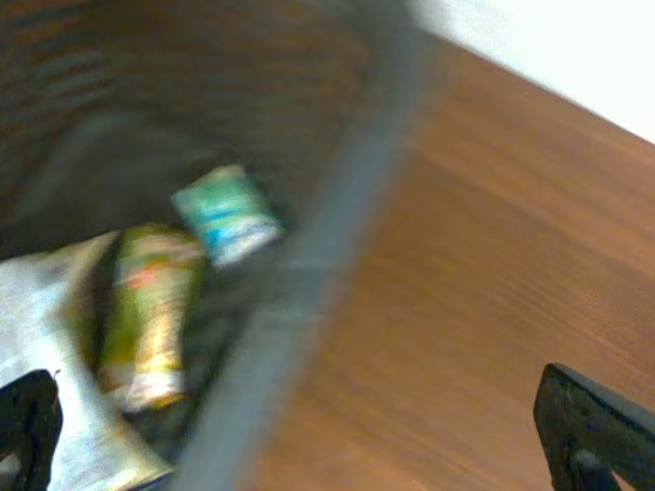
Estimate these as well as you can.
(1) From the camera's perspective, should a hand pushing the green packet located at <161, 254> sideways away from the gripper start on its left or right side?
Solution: right
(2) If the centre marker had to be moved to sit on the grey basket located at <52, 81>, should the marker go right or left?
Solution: left
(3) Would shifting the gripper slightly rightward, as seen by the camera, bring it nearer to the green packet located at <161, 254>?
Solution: no
